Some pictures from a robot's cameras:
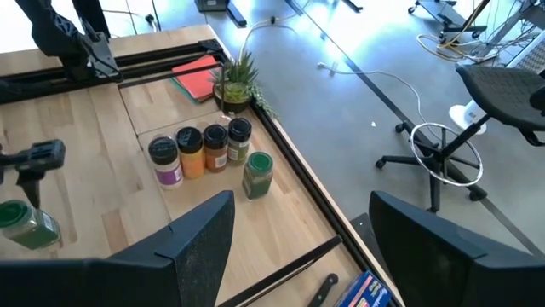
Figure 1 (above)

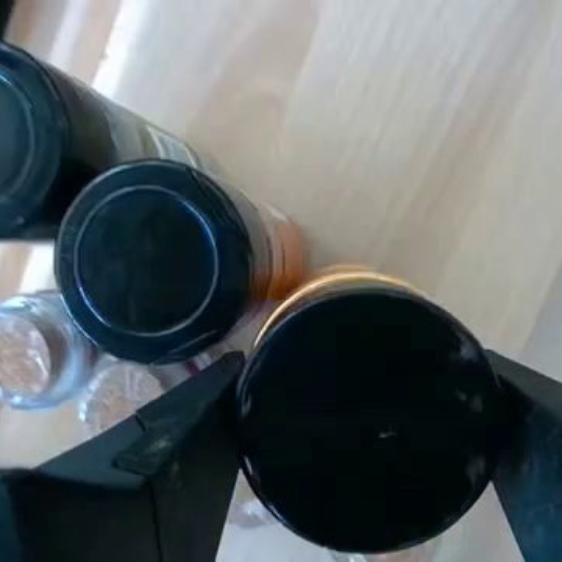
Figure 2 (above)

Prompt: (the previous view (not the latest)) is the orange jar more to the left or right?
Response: left

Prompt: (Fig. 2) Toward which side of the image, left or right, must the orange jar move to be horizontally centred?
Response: left

